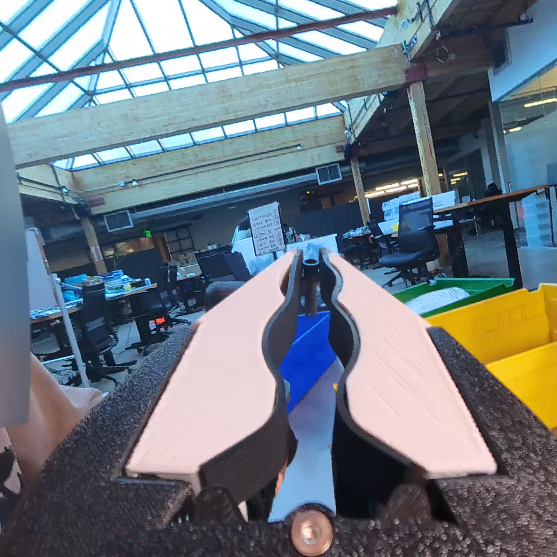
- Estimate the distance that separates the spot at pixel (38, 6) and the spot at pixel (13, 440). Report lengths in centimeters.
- 652.5 centimeters
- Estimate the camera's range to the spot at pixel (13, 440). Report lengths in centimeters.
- 40.5 centimeters
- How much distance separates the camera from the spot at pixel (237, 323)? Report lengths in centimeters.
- 9.8 centimeters
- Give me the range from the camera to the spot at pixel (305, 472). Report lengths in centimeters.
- 43.0 centimeters
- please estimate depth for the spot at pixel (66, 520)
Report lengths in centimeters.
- 5.9 centimeters
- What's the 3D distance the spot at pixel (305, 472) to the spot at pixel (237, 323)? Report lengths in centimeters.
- 39.9 centimeters
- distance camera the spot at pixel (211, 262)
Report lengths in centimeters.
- 424.1 centimeters
